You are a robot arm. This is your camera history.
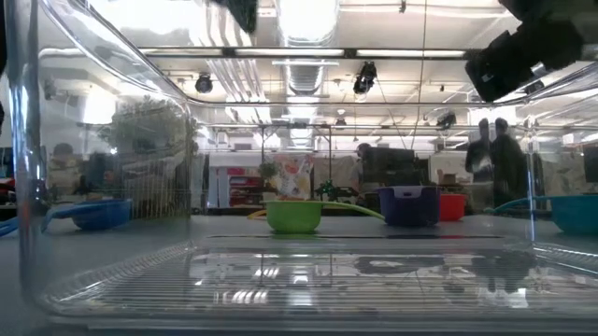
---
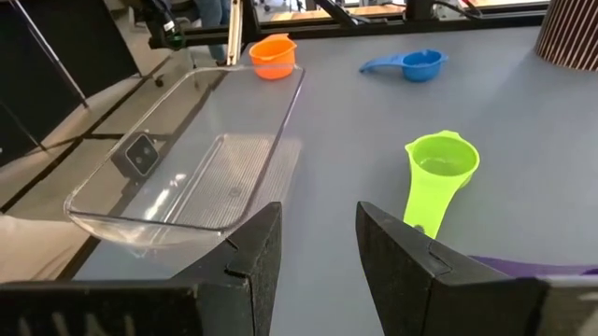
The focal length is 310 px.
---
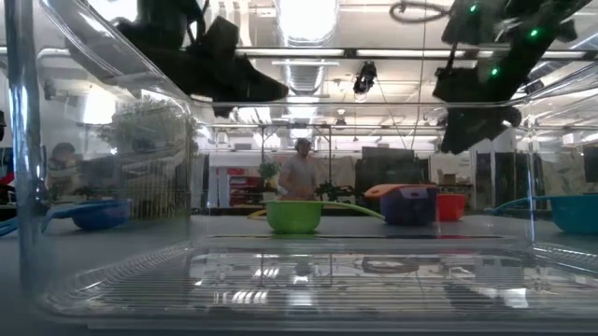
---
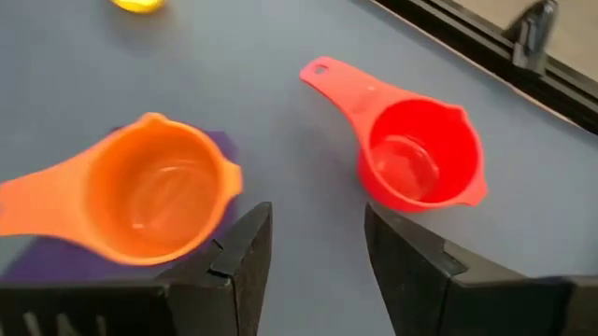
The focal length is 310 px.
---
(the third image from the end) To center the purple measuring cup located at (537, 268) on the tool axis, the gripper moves eighteen centimetres to the right and eleven centimetres down.
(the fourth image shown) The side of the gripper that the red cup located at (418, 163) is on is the right.
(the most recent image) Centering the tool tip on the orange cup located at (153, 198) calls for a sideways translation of ten centimetres to the left.
